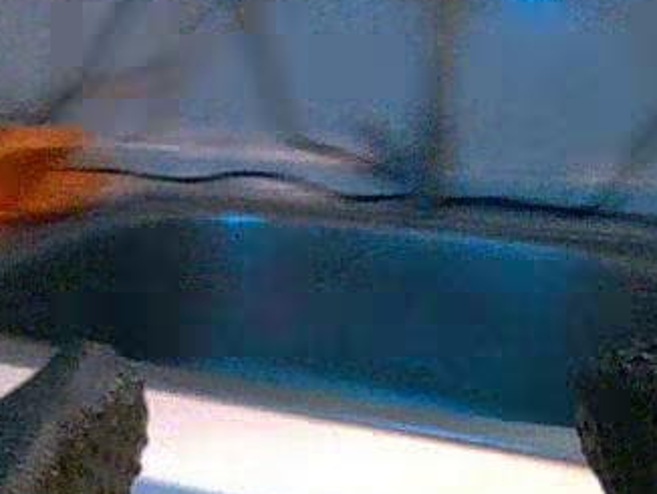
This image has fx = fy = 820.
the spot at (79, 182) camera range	66.4 cm
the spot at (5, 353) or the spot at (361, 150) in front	the spot at (5, 353)
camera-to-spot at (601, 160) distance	70.4 cm
